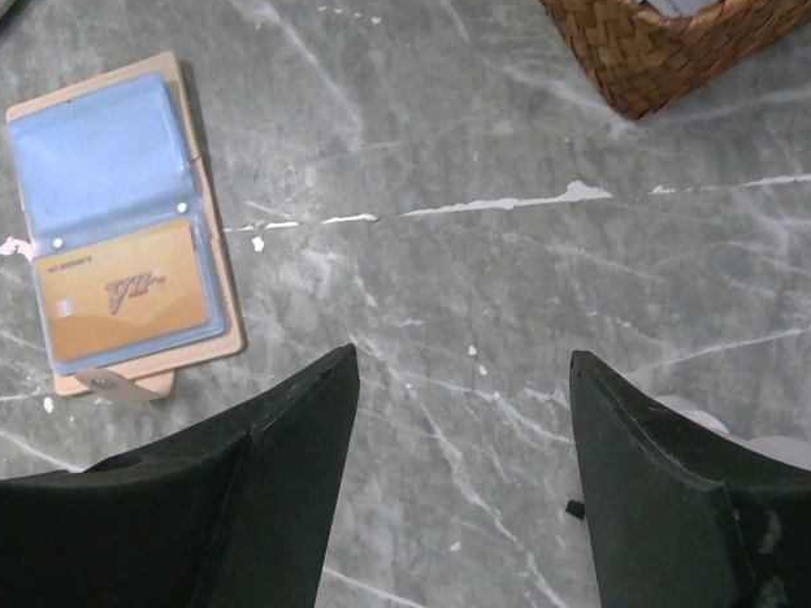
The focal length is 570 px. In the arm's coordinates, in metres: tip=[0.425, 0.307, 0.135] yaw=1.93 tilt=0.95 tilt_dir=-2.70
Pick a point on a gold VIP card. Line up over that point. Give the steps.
Gold VIP card: at (121, 289)
Where the gripper would land: (499, 353)
Offset right in the image ≈ -0.191 m
Offset up in the image ≈ 0.031 m
Image right, in the arm's axes = (cos(yaw), sin(yaw)) = (cos(1.93), sin(1.93)) = (-0.352, 0.936)
Image up, in the arm's axes = (-sin(yaw), cos(yaw)) = (-0.936, -0.352)
Move = offset right × image right + offset up × image up = -0.191 × (-0.352, 0.936) + 0.031 × (-0.936, -0.352) = (0.038, -0.190) m
Target = tip + move = (0.425, 0.307) + (0.038, -0.190) = (0.463, 0.117) m
Length of the move = √(0.038² + (-0.190)²) = 0.194 m
Lined up before the move (within 0.02 m)? 0.194 ≥ 0.02, so no
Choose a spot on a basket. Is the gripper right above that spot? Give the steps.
Basket: at (649, 55)
Where the gripper would land: (499, 353)
Offset right in the image ≈ 0.060 m
Offset up in the image ≈ 0.112 m
Image right, in the arm's axes = (cos(yaw), sin(yaw)) = (cos(1.93), sin(1.93)) = (-0.352, 0.936)
Image up, in the arm's axes = (-sin(yaw), cos(yaw)) = (-0.936, -0.352)
Move = offset right × image right + offset up × image up = 0.060 × (-0.352, 0.936) + 0.112 × (-0.936, -0.352) = (-0.126, 0.017) m
Target = tip + move = (0.425, 0.307) + (-0.126, 0.017) = (0.299, 0.324) m
Length of the move = √((-0.126)² + 0.017²) = 0.127 m
Lined up (within 0.02 m)? 0.127 ≥ 0.02, so no
